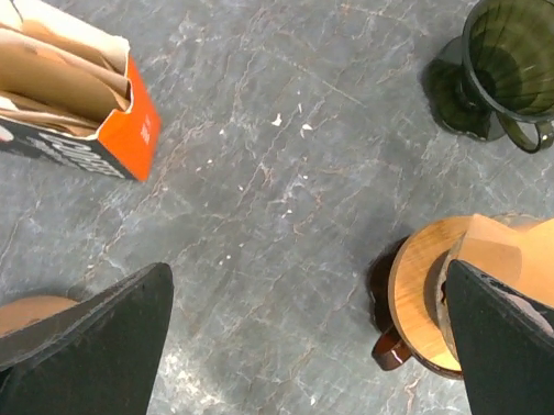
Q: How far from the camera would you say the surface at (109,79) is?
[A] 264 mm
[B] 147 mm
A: A
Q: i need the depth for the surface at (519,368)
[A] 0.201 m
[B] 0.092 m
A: B
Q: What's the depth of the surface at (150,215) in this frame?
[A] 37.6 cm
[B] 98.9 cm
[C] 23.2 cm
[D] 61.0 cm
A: A
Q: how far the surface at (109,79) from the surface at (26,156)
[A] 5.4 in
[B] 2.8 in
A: A
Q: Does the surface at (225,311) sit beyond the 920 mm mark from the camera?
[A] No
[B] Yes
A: A
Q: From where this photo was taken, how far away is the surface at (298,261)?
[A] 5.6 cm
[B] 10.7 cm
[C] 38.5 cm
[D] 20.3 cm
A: C
